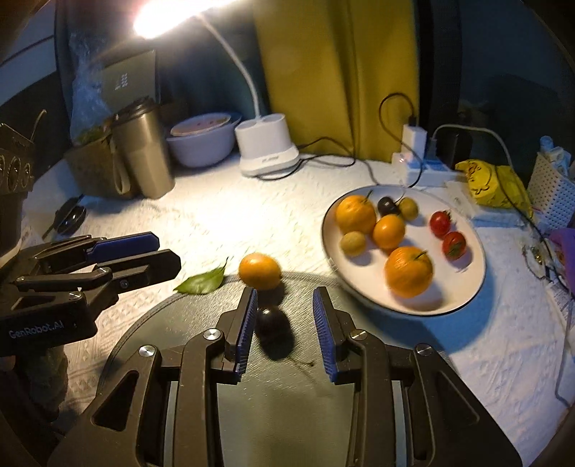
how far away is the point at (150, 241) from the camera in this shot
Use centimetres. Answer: 14.7 centimetres
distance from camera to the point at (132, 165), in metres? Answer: 0.280 metres
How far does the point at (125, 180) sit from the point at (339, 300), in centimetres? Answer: 36.7 centimetres
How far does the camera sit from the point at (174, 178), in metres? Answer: 0.380 metres
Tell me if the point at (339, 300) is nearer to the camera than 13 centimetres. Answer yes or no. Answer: No
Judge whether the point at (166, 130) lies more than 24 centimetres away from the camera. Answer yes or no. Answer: Yes
